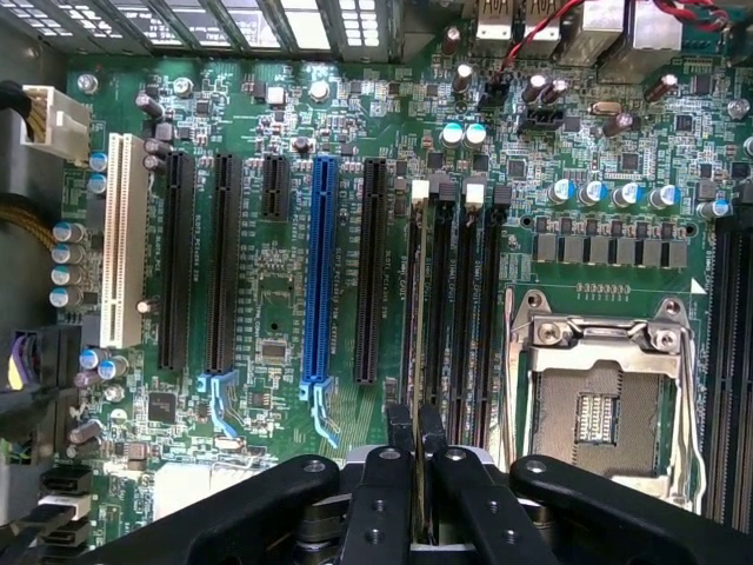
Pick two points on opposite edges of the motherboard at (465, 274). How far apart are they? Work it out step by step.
Physical size ≈ 27.2 cm
Endpoints: (51, 298), (713, 260)
Size in the image = √((713 − 51)² + (298 − 260)²) = 663 px
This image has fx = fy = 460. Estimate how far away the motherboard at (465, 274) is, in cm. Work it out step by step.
Depth = focal length × physical size / size in the image = 460 × 27.2 / 663 = 18.9 cm
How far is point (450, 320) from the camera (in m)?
0.189
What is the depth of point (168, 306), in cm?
18.9
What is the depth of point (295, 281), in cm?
19.4
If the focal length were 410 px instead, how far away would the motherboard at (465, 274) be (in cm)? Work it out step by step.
Depth = focal length × physical size / size in the image = 410 × 27.2 / 663 = 16.8 cm
